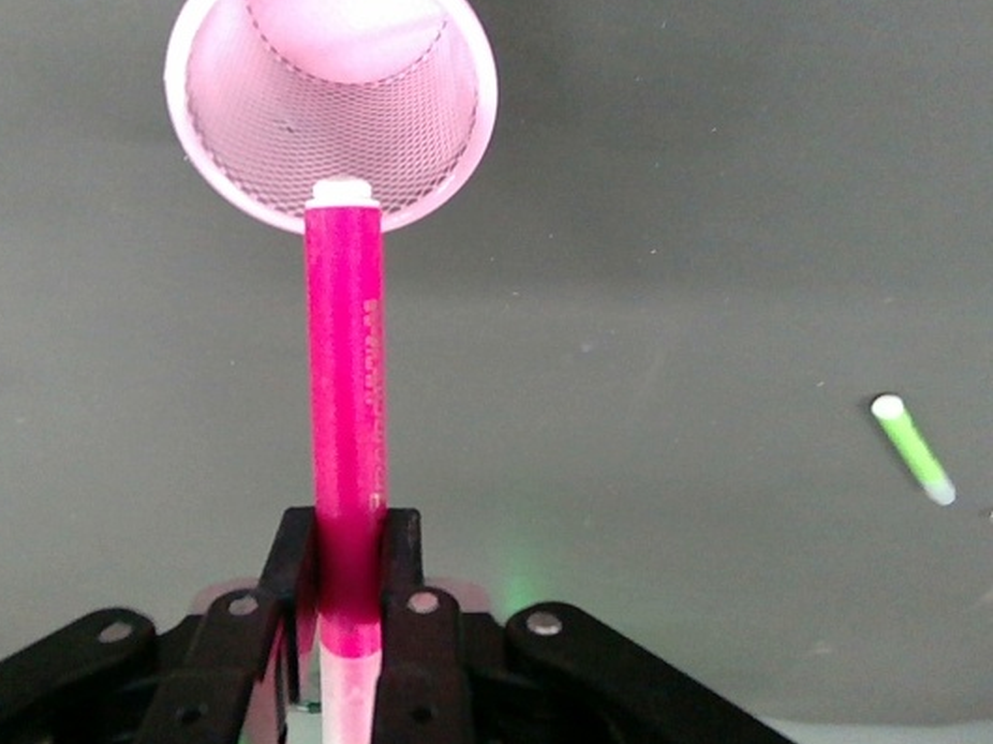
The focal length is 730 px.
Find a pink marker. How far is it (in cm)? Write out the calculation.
Location: (345, 295)
Endpoints: (314, 464), (384, 462)
Apparent span = sqrt((384 - 314)^2 + (464 - 462)^2) = 70 px
Actual span ≈ 1.4 cm
Depth = focal length * actual span / apparent span = 730 * 1.4 / 70 = 14.6 cm
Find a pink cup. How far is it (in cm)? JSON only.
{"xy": [328, 55], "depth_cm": 28.6}
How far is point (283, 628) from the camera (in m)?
0.122
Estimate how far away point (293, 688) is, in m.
0.129
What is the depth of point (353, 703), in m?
0.153
